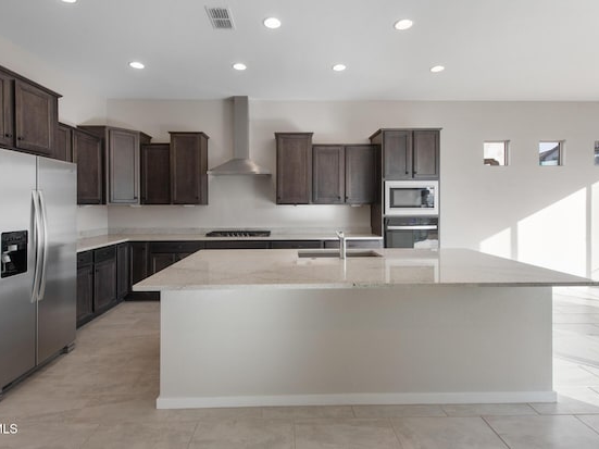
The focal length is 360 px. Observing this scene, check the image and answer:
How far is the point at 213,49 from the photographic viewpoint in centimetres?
387

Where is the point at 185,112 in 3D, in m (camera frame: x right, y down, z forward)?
(-1.78, -1.74, 5.58)

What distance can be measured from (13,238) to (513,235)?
21.1ft

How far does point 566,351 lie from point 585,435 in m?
1.46

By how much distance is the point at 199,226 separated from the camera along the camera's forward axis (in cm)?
569

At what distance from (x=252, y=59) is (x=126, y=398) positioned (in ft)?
11.7

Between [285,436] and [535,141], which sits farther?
[535,141]

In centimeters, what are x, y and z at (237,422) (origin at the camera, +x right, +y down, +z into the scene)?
(-38, 120, 217)

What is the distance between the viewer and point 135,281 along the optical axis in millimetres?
4973

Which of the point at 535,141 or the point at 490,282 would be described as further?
the point at 535,141

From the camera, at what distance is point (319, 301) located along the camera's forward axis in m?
2.39

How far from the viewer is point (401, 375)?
7.92ft

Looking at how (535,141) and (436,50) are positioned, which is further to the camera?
(535,141)

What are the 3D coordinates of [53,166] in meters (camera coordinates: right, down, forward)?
(-2.05, -0.48, 2.95)

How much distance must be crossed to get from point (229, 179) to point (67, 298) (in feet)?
9.85

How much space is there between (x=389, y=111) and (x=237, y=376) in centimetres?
475

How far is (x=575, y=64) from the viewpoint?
442 cm

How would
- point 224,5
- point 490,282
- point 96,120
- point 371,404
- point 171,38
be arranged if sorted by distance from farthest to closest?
point 96,120
point 171,38
point 224,5
point 371,404
point 490,282

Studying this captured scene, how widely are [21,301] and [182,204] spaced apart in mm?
2891

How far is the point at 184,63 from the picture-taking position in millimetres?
4227

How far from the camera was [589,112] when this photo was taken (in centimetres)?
592

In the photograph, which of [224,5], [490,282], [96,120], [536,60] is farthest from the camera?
[96,120]

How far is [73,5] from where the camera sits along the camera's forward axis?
300 cm
